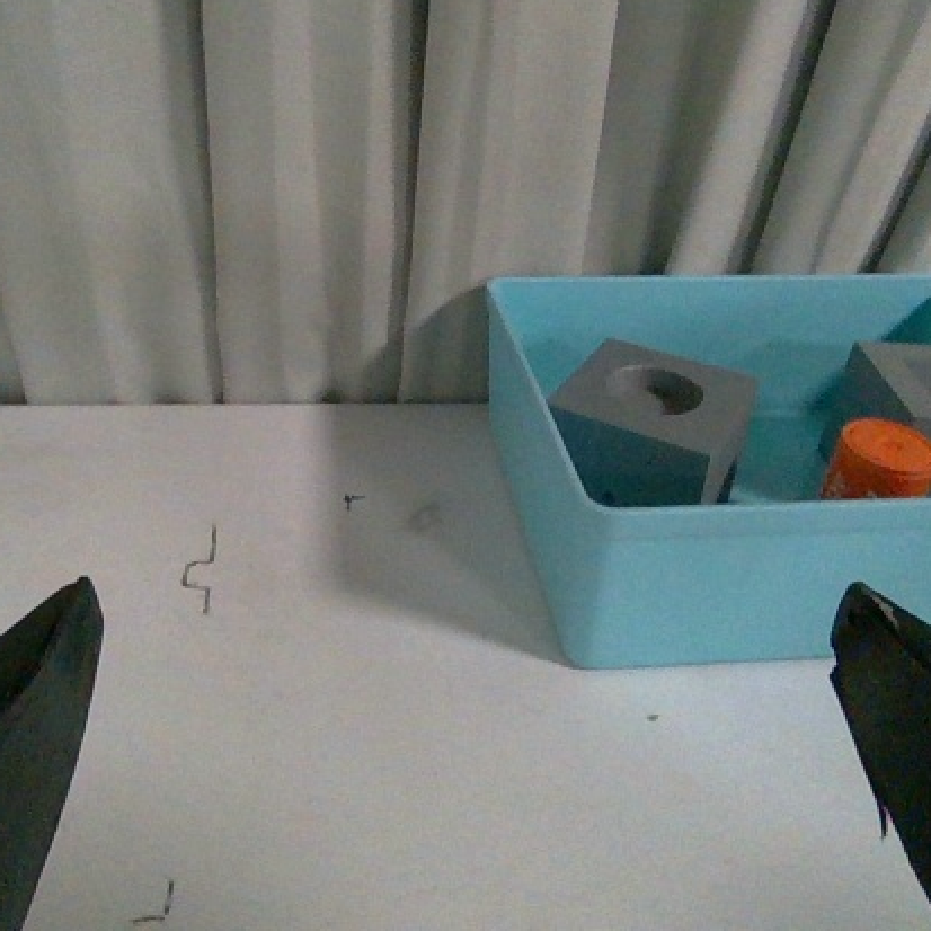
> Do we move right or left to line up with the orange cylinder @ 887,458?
Right
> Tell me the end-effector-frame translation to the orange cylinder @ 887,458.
24.6 cm right, then 17.3 cm down, then 28.8 cm forward
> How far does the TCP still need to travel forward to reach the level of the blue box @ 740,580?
22.3 cm
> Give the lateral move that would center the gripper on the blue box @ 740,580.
15.5 cm right
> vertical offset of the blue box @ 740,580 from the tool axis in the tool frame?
19.4 cm down
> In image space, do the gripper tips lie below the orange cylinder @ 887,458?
Yes
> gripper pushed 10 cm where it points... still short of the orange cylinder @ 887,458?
Yes
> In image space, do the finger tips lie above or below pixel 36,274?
Below
